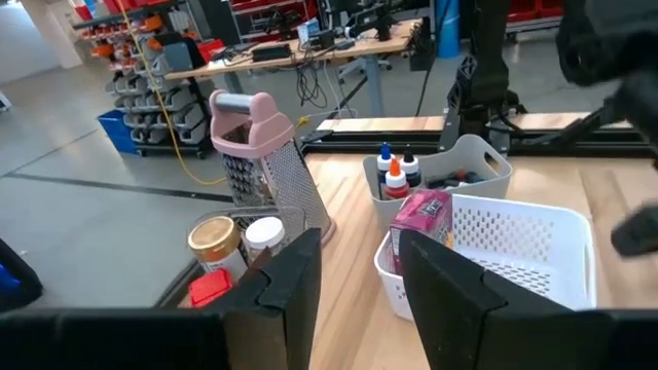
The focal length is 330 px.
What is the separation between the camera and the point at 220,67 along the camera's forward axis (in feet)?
7.57

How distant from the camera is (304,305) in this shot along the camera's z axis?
0.08 m

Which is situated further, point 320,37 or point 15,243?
point 15,243

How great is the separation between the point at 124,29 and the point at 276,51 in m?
1.42

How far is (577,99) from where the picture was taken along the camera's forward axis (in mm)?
2502

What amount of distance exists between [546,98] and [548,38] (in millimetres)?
1792

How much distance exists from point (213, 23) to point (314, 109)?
9.494ft

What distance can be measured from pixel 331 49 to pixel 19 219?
2.88 m

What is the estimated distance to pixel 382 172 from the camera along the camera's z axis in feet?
1.63

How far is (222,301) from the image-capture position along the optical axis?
62 mm

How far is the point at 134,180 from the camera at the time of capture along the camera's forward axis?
2.95 m

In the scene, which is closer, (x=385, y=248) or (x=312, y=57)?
(x=385, y=248)

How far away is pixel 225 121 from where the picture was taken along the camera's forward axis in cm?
46.5

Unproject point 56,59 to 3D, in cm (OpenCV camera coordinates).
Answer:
(-420.6, -196.7, 502.4)

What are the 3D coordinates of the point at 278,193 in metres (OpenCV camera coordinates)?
(-0.072, 0.008, 0.445)

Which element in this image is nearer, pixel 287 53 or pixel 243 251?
pixel 243 251

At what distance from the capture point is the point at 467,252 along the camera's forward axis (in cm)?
44.5

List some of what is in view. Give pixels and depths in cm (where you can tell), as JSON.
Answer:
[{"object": "white mesh basket", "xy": [513, 247]}, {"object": "pink jug", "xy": [262, 154], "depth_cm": 41.3}]
